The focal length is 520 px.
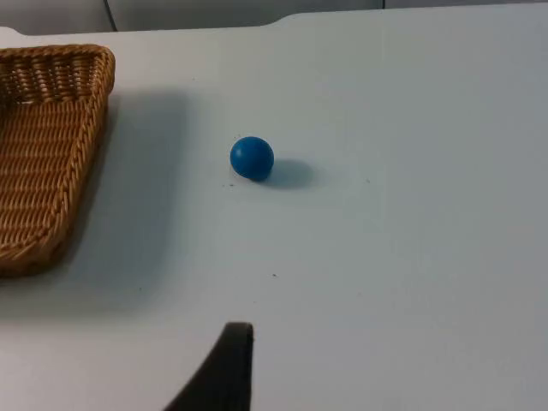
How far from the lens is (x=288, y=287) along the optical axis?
445 millimetres

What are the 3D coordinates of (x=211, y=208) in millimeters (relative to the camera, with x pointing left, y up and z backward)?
(61, 12, -511)

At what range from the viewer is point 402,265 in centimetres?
45.2

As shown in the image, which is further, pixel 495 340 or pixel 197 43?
pixel 197 43

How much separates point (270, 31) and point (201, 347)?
1.562 ft

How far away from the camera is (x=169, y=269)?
0.47 meters

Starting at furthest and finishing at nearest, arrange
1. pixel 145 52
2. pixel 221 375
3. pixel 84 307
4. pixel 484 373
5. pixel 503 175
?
pixel 145 52 > pixel 503 175 > pixel 84 307 > pixel 484 373 > pixel 221 375

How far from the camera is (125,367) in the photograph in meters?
0.41

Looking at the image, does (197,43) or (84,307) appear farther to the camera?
(197,43)

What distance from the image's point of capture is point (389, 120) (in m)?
0.58

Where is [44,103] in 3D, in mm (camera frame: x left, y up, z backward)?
(275, 141, -635)

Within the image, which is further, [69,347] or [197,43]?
[197,43]

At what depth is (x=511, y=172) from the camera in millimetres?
514

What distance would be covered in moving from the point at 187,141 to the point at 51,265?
19.6cm

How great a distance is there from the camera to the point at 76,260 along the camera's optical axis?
18.89 inches

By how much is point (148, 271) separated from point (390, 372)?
0.731ft

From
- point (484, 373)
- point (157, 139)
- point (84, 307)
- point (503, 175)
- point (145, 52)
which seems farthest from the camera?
point (145, 52)

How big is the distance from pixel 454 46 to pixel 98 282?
512 millimetres

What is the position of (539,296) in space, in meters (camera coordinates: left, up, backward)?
(-0.214, -0.061, -0.423)

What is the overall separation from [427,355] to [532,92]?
0.36m

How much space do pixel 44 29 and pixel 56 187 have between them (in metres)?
0.45

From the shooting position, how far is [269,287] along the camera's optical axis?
0.45 m

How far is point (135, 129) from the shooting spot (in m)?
0.60
